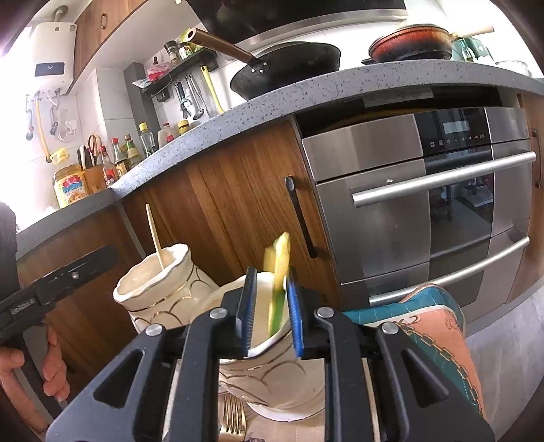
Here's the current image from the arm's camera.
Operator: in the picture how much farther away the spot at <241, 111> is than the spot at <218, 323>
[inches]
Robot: approximately 8.3 inches
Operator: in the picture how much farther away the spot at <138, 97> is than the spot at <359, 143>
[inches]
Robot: approximately 19.9 inches
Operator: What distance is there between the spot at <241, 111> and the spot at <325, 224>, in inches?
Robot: approximately 9.2 inches
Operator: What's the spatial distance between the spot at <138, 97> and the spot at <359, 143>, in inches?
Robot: approximately 43.7 inches
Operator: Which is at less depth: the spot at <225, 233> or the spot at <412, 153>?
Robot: the spot at <412, 153>
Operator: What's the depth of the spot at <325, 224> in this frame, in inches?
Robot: approximately 14.1 inches
